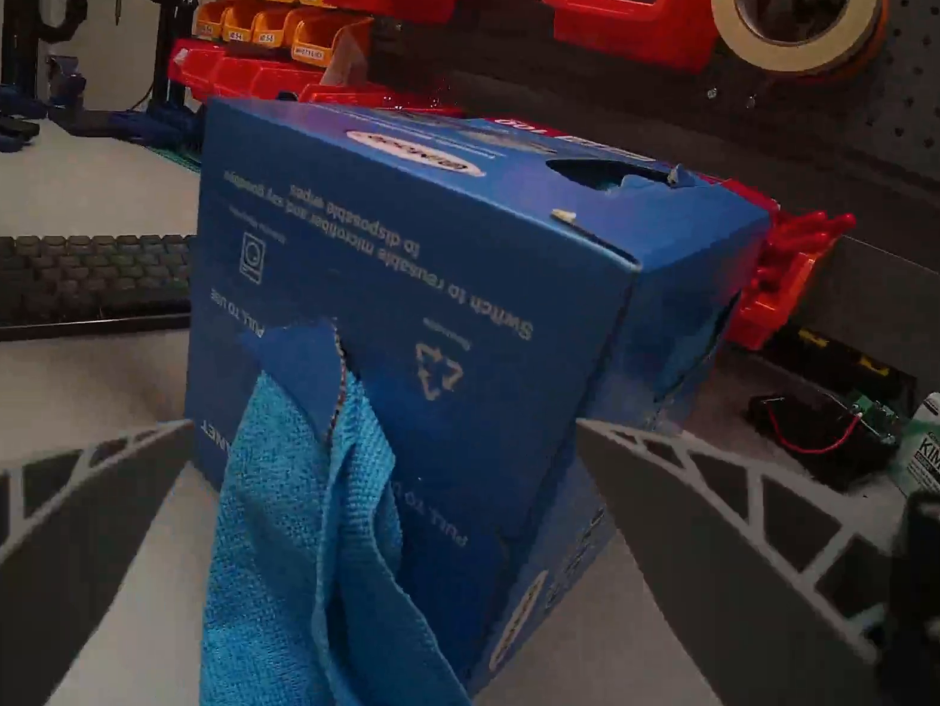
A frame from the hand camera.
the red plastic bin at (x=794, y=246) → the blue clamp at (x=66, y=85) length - 105.1 cm.
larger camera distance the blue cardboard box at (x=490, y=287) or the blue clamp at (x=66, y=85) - The blue clamp.
